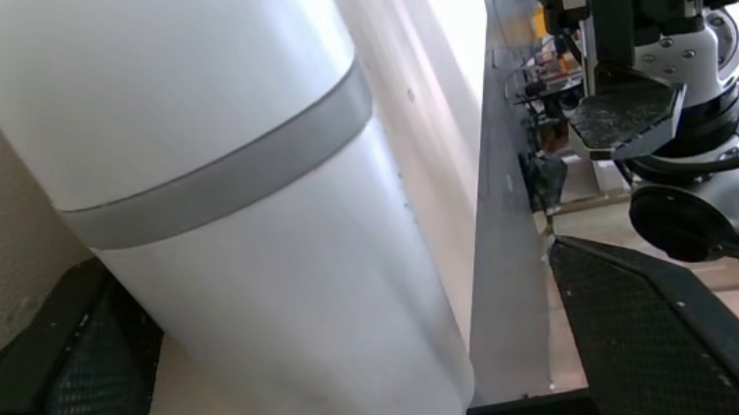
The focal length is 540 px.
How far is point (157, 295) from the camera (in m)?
0.071
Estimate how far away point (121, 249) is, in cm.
6.9
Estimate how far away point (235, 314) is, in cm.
7.2
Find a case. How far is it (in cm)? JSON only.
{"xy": [217, 172], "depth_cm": 6.5}
